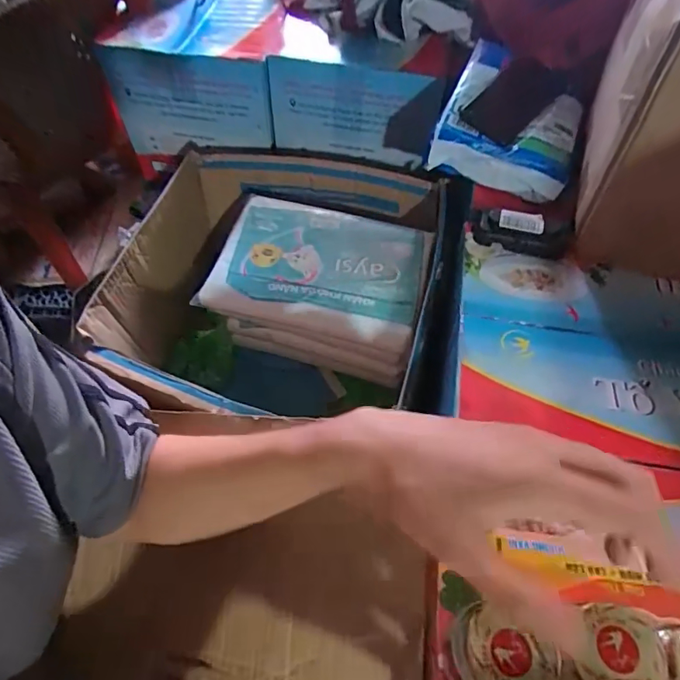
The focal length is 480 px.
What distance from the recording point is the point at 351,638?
363mm

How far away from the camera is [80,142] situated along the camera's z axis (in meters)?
1.120

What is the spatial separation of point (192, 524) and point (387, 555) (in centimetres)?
15.4

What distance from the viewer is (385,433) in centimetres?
29.7

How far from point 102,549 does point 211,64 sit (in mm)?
679

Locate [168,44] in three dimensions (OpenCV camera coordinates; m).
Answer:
(-0.257, -0.441, 0.721)

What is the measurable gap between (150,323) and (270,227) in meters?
0.281

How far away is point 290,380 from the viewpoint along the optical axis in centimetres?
89.6

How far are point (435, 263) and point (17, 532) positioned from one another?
52.7cm

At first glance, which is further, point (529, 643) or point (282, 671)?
point (282, 671)

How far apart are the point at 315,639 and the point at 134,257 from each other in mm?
518

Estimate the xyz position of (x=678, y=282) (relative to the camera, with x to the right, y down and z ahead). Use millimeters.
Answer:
(403, -69, 575)

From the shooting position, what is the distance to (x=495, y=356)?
0.508m

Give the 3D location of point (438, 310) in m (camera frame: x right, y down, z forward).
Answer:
(0.125, -0.037, 0.610)

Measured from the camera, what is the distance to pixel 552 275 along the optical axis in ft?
1.828

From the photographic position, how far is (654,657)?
251 mm

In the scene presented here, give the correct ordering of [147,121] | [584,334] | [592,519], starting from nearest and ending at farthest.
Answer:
[592,519] → [584,334] → [147,121]

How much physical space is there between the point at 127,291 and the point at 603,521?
622mm

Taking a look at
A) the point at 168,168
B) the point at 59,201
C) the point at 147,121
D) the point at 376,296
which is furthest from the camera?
the point at 59,201

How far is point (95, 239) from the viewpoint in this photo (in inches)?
49.72

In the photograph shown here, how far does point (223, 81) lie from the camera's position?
2.457ft

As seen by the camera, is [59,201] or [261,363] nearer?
[261,363]

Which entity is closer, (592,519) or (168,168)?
(592,519)
